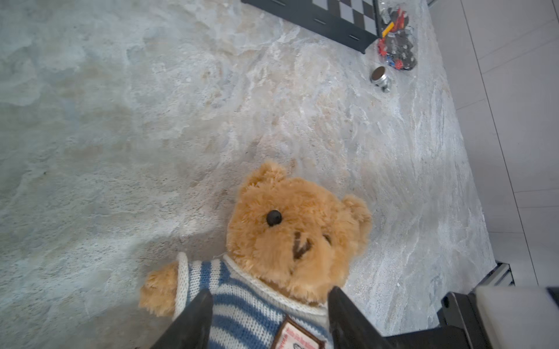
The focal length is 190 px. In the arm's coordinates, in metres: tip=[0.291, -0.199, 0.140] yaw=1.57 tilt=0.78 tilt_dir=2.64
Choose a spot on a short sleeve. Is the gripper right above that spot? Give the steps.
Short sleeve: pixel (198, 278)
Going straight down, the gripper lands at: (228, 270)
Error right in the image: about -0.022 m
Error up in the image: about -0.006 m
Image right, in the arm's axes = (cos(yaw), sin(yaw)) = (cos(1.57), sin(1.57)) = (0.001, 1.000)
Image up, in the arm's axes = (-sin(yaw), cos(yaw)) = (-1.000, 0.001)
Move = error right * image right + error up * image up = -0.022 * (0.001, 1.000) + (-0.006) * (-1.000, 0.001) = (0.006, -0.022) m
New position = tip + move = (0.291, -0.199) + (0.006, -0.022) = (0.297, -0.221) m
Length of the move = sqrt(0.006^2 + (-0.022)^2) = 0.023 m
Lined up (within 0.02 m)? 0.023 >= 0.02, so no
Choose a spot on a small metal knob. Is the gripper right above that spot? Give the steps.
Small metal knob: pixel (380, 76)
Going straight down, the gripper lands at: (228, 270)
Error right in the image: about 0.278 m
Error up in the image: about 0.284 m
Image right, in the arm's axes = (cos(yaw), sin(yaw)) = (cos(1.57), sin(1.57)) = (0.001, 1.000)
Image up, in the arm's axes = (-sin(yaw), cos(yaw)) = (-1.000, 0.001)
Move = error right * image right + error up * image up = 0.278 * (0.001, 1.000) + 0.284 * (-1.000, 0.001) = (-0.284, 0.278) m
New position = tip + move = (0.291, -0.199) + (-0.284, 0.278) = (0.007, 0.079) m
Length of the move = sqrt((-0.284)^2 + 0.278^2) = 0.397 m
Lined up (within 0.02 m)? 0.397 >= 0.02, so no
